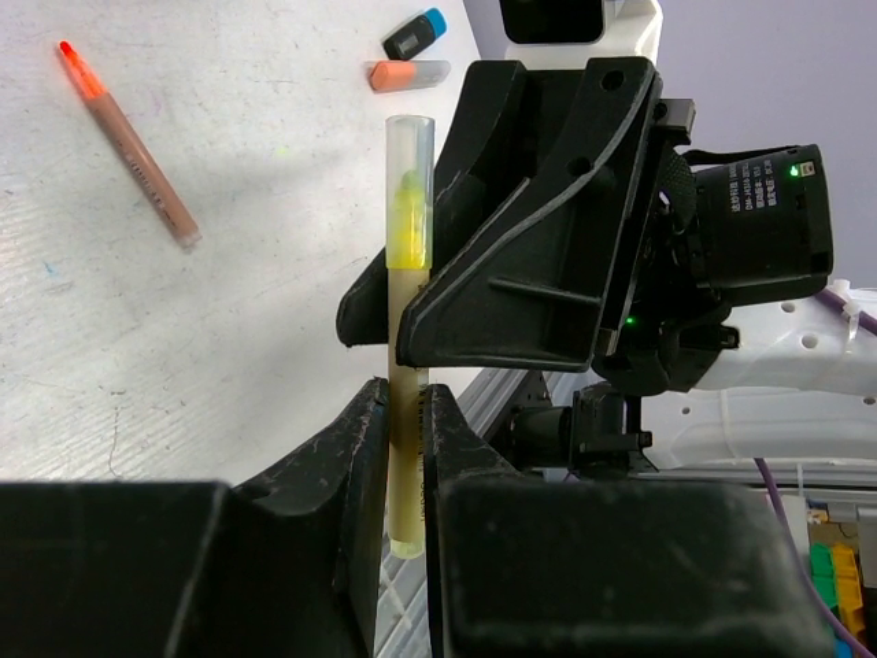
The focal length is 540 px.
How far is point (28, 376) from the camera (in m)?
0.226
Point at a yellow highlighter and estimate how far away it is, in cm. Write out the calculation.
Position in the image: (402, 294)
Opposite edges: (409, 115), (409, 558)
Apparent size = 558 - 115 = 443 px
Physical size ≈ 11.8 cm
Depth = focal length * physical size / apparent size = 540 * 11.8 / 443 = 14.4 cm
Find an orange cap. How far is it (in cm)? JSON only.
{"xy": [410, 73], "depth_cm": 47.0}
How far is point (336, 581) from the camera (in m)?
0.069
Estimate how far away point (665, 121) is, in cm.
17.7
